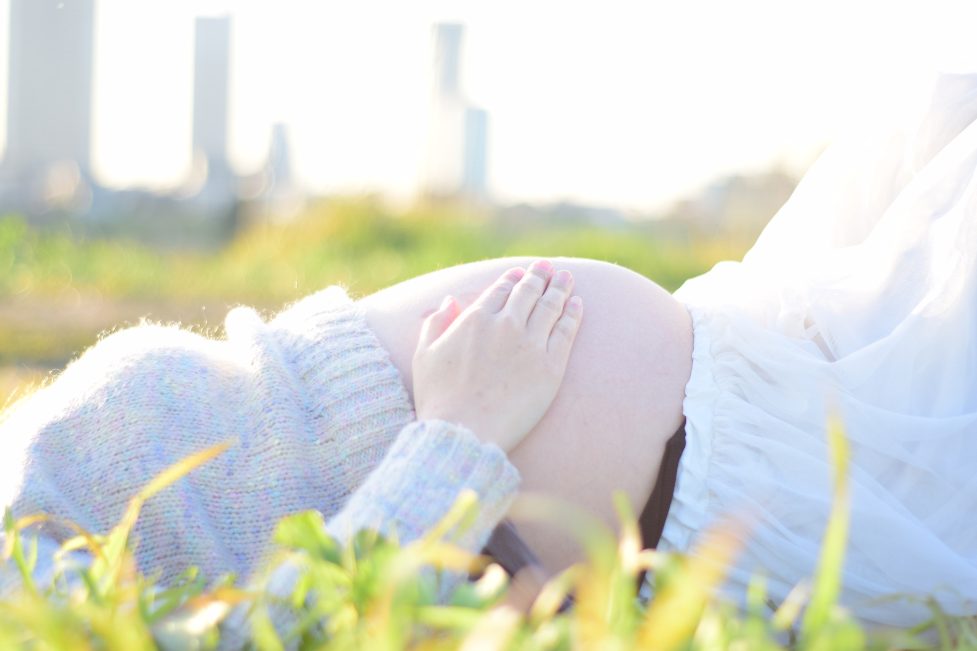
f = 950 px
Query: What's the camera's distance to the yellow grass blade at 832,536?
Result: About 52.0 cm.
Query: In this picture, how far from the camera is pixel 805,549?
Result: About 77.7 cm.
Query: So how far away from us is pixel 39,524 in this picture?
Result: About 75.4 cm.
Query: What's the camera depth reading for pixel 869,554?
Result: About 77.7 cm.
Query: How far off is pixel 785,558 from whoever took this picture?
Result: About 77.8 cm.
